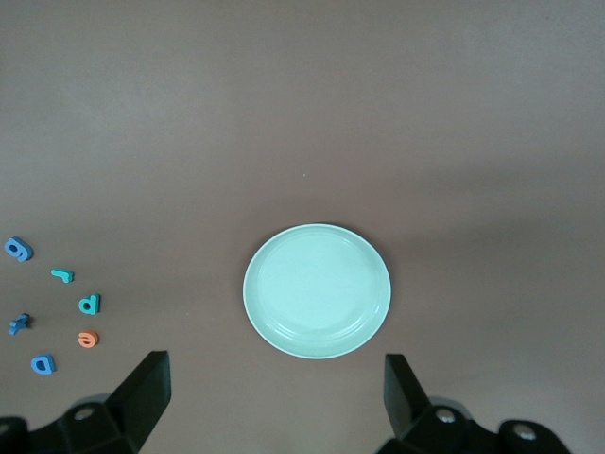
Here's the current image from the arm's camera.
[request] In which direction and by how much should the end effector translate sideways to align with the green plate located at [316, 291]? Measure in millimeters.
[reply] Maybe 30 millimeters to the right.
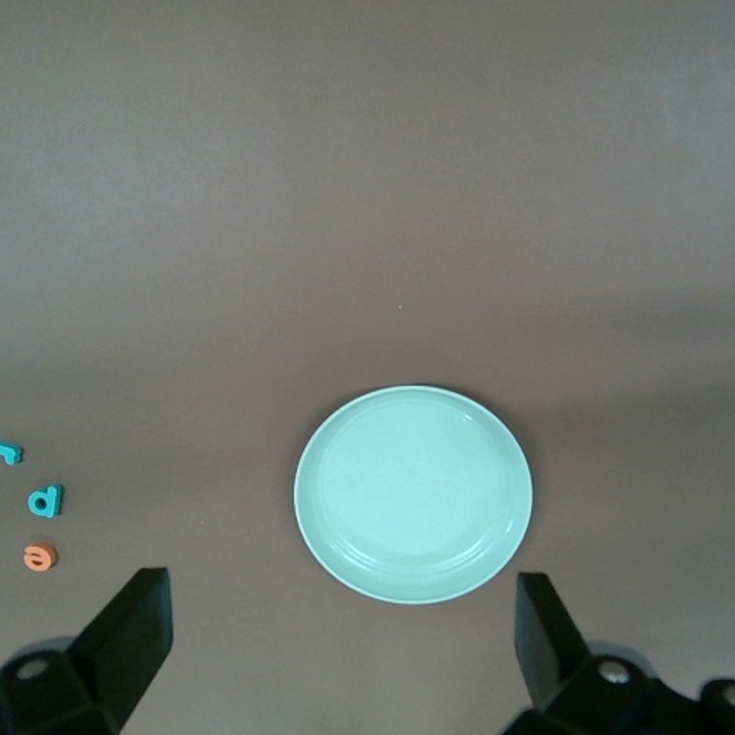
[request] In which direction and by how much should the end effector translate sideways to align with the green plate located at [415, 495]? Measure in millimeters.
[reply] Maybe 38 millimeters to the right.
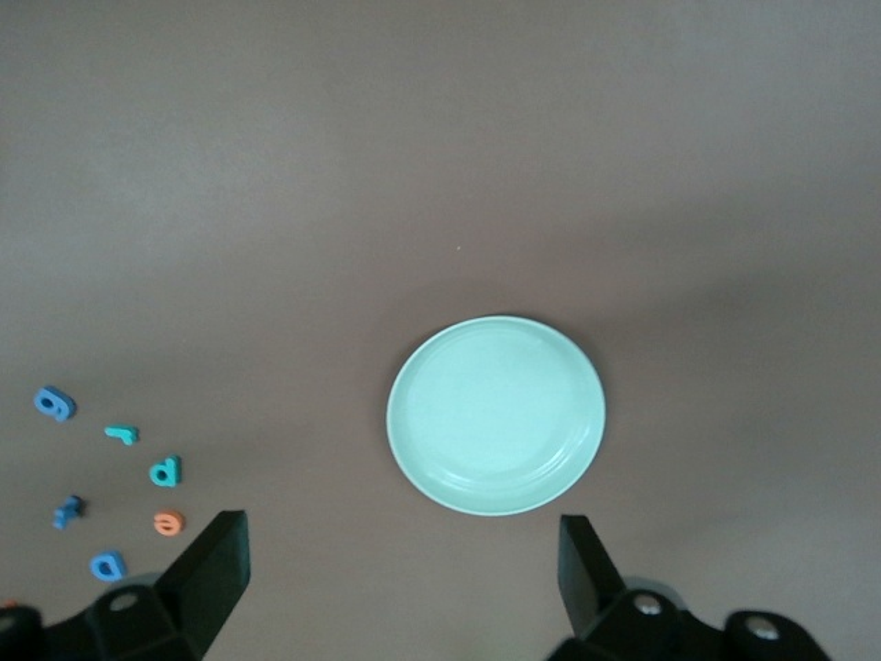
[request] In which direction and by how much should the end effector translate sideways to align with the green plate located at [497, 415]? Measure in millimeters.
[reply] Maybe 65 millimeters to the right.
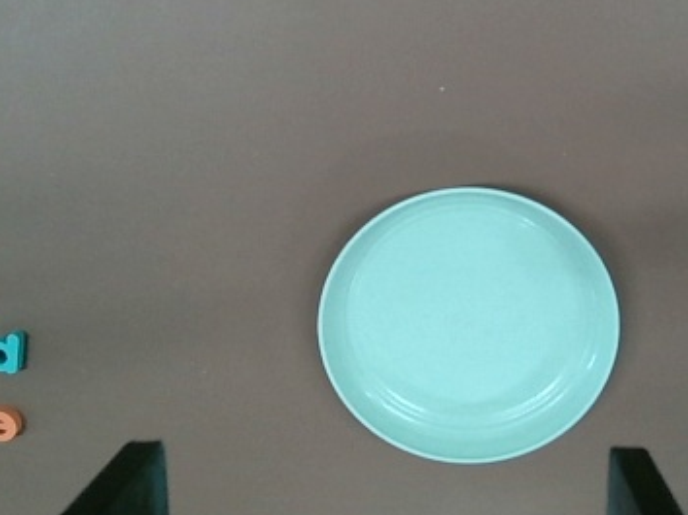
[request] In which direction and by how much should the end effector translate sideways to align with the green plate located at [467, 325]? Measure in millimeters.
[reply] Maybe 30 millimeters to the right.
